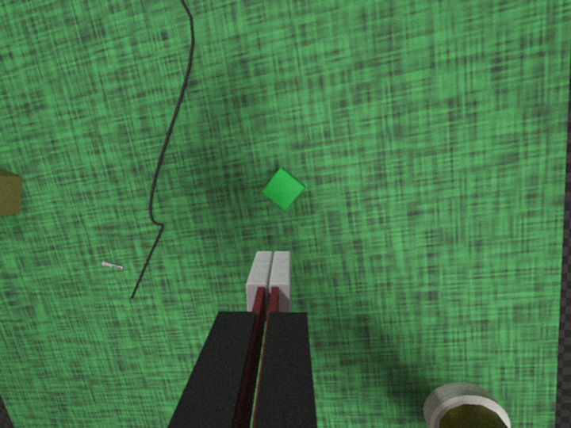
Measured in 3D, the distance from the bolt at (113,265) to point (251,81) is 302 mm.
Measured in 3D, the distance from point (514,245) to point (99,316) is 551 mm.
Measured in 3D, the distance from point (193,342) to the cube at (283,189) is 262 mm.
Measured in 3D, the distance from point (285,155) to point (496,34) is 235 mm.
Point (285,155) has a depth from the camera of 257 mm.
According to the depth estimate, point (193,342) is 317 mm from the camera.
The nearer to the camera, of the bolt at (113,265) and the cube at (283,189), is the cube.
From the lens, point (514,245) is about 245 mm away.
